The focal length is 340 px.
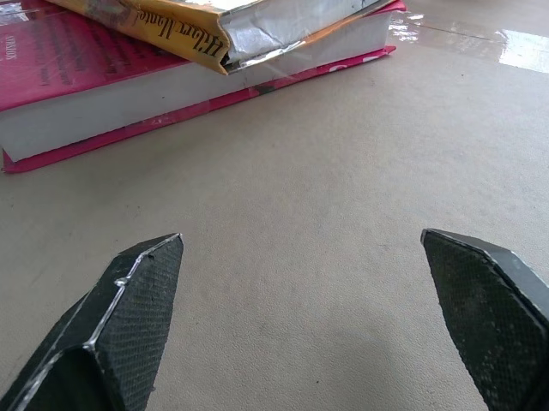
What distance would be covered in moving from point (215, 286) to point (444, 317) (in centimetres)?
7.3

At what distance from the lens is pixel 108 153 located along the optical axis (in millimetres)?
174

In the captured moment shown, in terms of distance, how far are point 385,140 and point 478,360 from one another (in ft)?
0.40

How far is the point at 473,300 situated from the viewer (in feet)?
0.24

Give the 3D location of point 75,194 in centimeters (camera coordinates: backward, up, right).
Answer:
(-15.3, 0.4, -8.9)

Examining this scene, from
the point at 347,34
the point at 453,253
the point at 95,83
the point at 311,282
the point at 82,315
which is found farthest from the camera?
the point at 347,34

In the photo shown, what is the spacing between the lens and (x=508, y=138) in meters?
0.17

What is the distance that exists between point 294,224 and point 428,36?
21.7cm

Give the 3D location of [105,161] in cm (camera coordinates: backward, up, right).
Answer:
(-16.9, 2.2, -8.4)

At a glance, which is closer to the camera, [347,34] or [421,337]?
[421,337]

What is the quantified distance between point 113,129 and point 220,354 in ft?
0.43

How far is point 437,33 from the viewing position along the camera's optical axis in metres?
0.26

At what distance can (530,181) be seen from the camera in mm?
152

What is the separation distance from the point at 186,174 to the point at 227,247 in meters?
0.05

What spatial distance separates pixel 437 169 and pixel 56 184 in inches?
7.13

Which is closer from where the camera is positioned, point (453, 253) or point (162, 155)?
point (453, 253)

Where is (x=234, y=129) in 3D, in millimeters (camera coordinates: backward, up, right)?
(-184, 41, -19)

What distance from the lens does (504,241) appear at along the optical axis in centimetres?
13.0

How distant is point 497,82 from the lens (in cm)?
21.2

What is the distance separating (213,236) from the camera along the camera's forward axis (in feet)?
0.45

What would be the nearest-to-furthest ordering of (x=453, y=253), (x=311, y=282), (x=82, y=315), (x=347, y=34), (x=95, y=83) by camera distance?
(x=82, y=315) < (x=453, y=253) < (x=311, y=282) < (x=95, y=83) < (x=347, y=34)

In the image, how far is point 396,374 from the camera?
99 mm

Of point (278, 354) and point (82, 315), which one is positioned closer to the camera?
point (82, 315)
